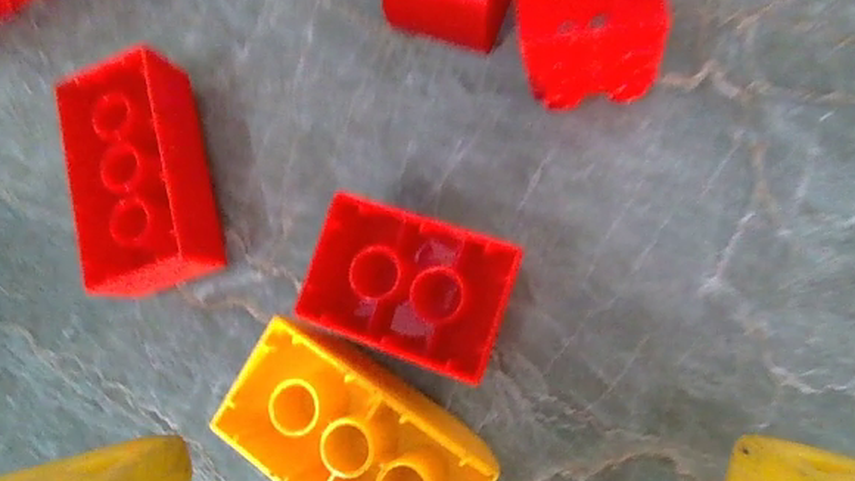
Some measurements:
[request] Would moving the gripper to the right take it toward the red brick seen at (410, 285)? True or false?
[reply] false
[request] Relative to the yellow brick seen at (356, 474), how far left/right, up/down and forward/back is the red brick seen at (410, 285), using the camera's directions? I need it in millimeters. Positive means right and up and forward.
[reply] 12, 42, 8
